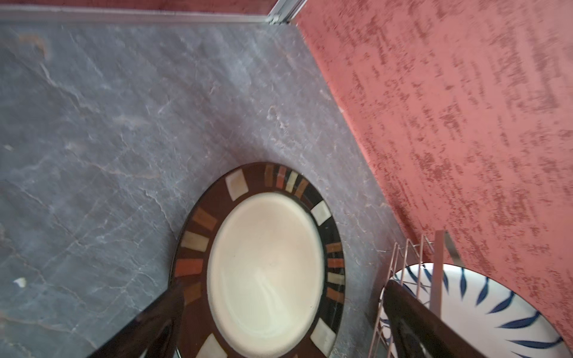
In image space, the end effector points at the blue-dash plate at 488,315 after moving down.
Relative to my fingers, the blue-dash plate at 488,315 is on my right.
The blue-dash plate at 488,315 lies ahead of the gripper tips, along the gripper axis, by 0.110 m.
